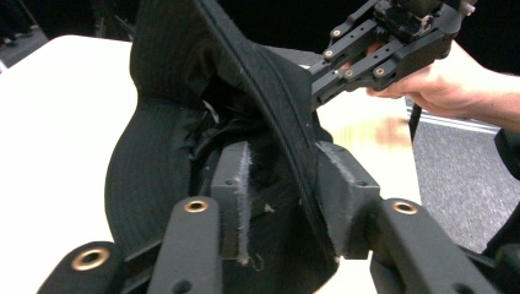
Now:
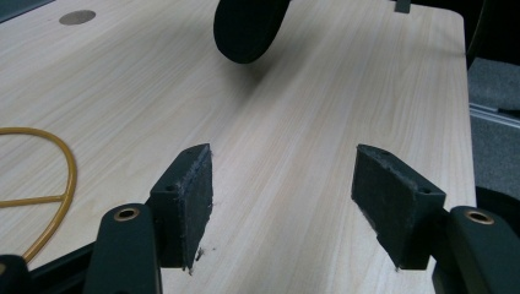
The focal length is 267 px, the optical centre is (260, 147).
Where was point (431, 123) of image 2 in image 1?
hidden
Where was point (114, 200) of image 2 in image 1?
out of view
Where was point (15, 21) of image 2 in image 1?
out of view
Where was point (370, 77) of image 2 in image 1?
hidden
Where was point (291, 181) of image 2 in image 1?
out of view
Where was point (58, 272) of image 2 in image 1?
on the gripper
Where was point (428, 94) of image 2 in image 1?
hidden
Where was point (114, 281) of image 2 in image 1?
on the gripper
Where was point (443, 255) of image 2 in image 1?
on the gripper
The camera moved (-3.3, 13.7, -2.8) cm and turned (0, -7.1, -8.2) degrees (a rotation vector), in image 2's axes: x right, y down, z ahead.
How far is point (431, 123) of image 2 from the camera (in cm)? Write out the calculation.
In image 1: hidden, so can't triangulate
Estimated depth ≈ 24.7 cm
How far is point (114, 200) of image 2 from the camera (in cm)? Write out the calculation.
In image 1: out of view, so can't triangulate
Estimated depth ≈ 19.5 cm
